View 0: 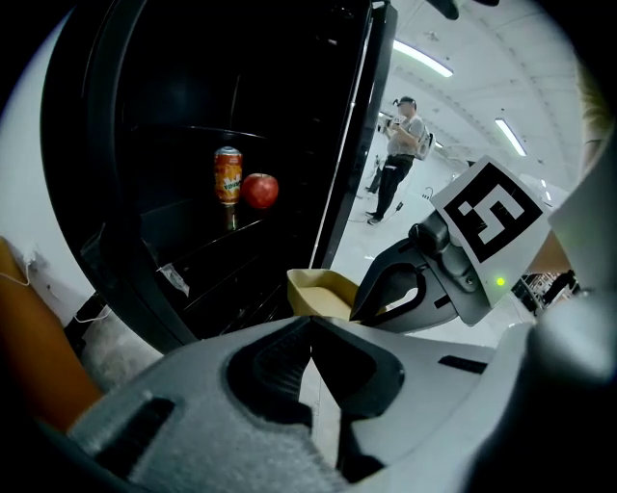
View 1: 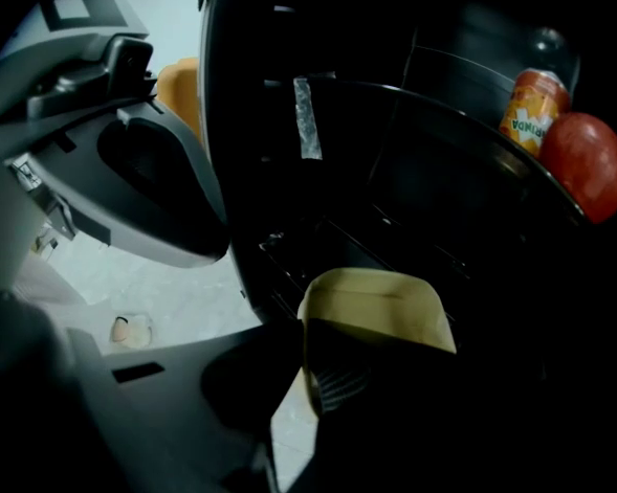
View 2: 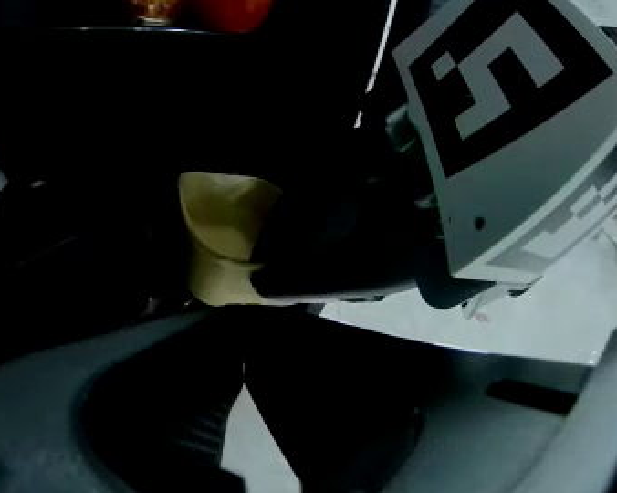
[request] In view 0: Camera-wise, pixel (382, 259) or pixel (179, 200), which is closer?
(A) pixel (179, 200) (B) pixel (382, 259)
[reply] B
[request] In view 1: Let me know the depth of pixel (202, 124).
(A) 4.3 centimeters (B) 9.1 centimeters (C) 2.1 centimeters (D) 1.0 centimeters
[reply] B
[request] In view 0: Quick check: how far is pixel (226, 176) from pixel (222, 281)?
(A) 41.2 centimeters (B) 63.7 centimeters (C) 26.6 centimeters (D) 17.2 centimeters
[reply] C
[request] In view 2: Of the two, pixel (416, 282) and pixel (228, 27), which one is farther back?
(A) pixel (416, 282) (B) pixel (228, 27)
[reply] B
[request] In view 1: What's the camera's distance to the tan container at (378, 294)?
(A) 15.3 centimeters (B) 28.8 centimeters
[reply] A
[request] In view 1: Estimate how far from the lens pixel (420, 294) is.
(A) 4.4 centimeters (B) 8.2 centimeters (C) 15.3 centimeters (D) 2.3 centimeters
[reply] C
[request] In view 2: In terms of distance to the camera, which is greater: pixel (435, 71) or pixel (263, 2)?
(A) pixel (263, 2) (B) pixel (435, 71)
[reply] A
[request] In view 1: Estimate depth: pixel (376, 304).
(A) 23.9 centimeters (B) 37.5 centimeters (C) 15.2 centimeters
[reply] C
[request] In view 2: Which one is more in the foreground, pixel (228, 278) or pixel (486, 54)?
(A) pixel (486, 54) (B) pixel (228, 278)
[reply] A
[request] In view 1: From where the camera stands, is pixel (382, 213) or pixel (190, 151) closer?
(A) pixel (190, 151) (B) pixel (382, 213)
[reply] A
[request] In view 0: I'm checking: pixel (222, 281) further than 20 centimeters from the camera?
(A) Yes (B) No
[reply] A
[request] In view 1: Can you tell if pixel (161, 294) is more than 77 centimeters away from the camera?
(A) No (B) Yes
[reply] A
